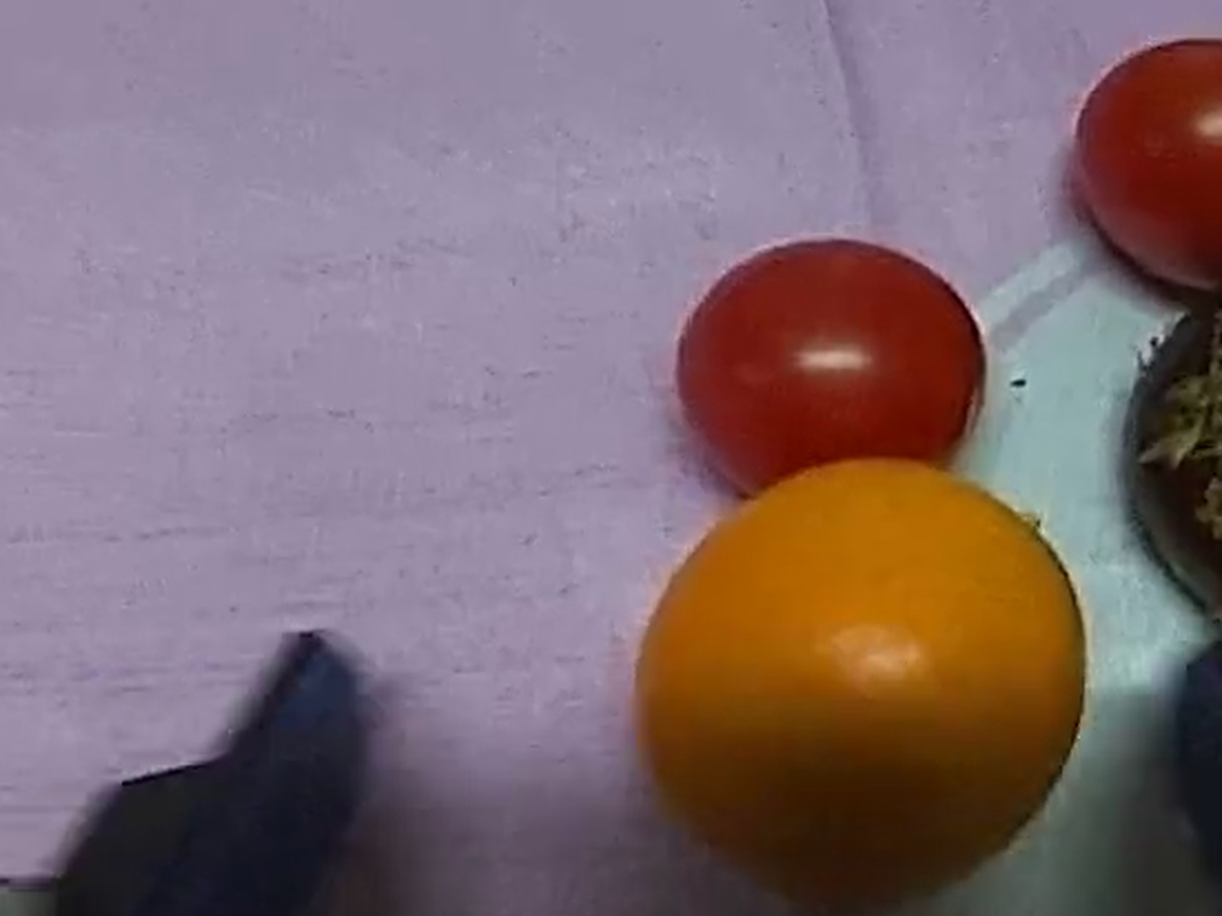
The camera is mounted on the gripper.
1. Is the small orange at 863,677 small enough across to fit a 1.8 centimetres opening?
No
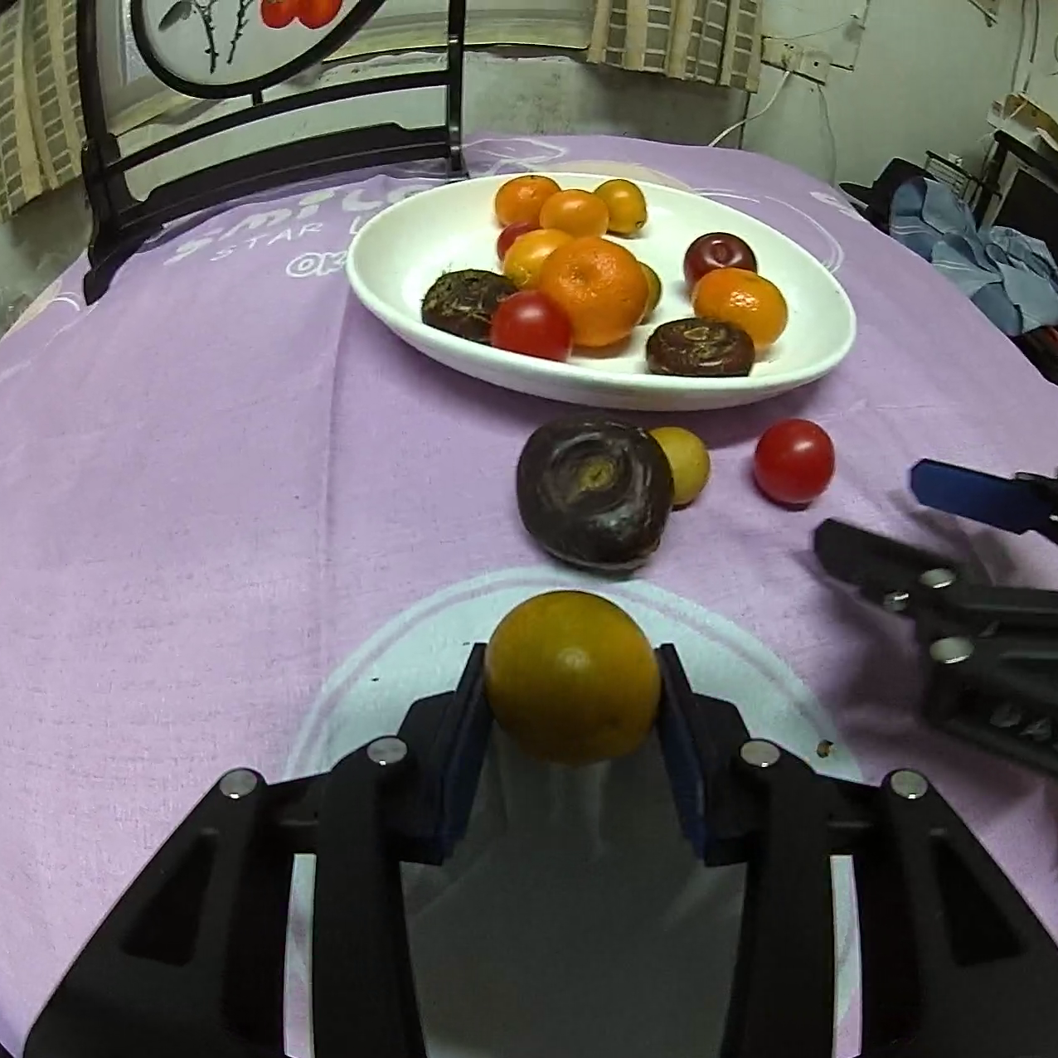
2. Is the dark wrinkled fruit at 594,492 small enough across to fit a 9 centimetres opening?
Yes
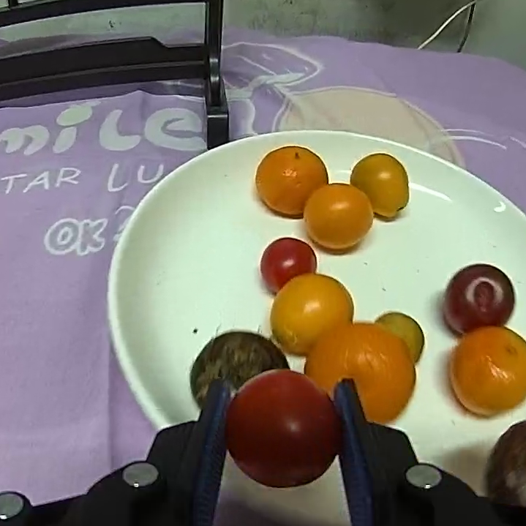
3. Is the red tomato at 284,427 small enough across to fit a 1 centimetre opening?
No
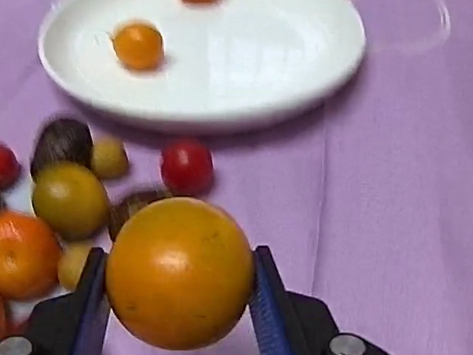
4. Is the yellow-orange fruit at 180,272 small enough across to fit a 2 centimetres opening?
No
